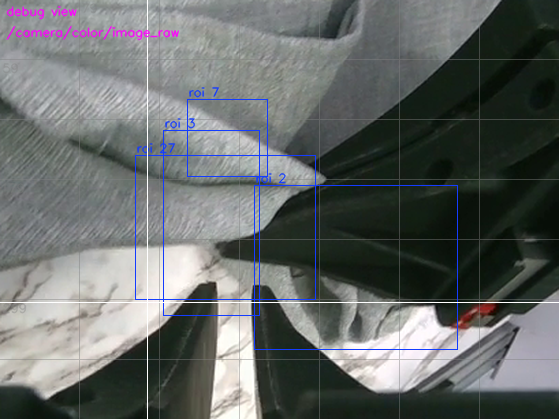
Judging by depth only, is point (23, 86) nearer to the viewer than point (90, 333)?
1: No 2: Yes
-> 2
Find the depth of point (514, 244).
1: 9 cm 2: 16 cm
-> 2
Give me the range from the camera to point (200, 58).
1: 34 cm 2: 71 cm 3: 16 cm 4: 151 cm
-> 3
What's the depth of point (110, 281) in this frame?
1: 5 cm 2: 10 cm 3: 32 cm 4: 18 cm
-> 4
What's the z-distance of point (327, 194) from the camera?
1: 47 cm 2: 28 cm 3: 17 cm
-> 3
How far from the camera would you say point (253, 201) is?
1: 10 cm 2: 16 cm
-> 2
